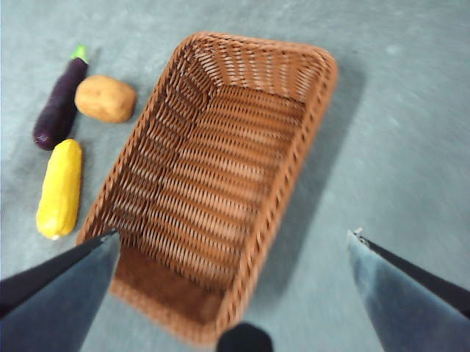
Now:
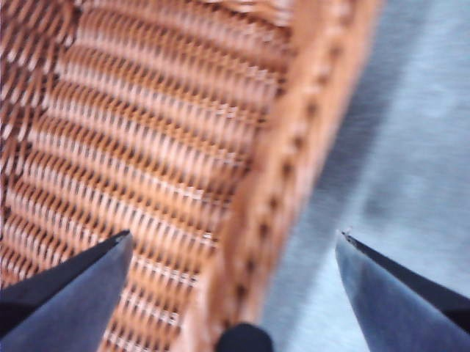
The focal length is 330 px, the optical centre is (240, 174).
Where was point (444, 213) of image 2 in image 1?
[373, 174]
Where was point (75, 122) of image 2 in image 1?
[203, 143]
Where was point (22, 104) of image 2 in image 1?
[180, 134]
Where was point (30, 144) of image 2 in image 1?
[179, 152]
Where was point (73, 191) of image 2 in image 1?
[200, 171]
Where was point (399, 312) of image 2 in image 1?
on the gripper
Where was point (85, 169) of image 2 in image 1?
[207, 161]
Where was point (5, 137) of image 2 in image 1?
[170, 147]
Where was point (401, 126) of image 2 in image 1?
[353, 139]
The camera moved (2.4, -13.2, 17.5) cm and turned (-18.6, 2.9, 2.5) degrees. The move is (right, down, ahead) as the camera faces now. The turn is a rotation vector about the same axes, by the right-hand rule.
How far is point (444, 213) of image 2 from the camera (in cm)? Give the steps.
Same point in image 1: (373, 174)
Lens distortion: small
With the camera's turn undone = (373, 174) rotated by (18.6, -2.9, -2.5) degrees = (358, 58)
Parallax in y = 58 - 213 = -155 px
Pixels from centre = 58 - 174 = -116 px
Depth = (focal length * move down - pixels from centre * move ahead) / parallax = (330 * (-13.2) - (-116) * 17.5) / (-155) = (-4356 - (-2030)) / (-155) = -2326 / (-155) = 15.0 cm
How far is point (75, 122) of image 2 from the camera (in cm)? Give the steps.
Same point in image 1: (203, 143)
Lens distortion: small
With the camera's turn undone = (203, 143) rotated by (18.6, -2.9, -2.5) degrees = (178, 29)
Parallax in x = 178 - 75 = 103 px
Pixels from centre = 178 - 240 = -62 px
Depth = (focal length * move right - pixels from centre * move ahead) / parallax = (330 * 2.4 - (-62) * 17.5) / 103 = (792 - (-1085)) / 103 = 1877 / 103 = 18.2 cm
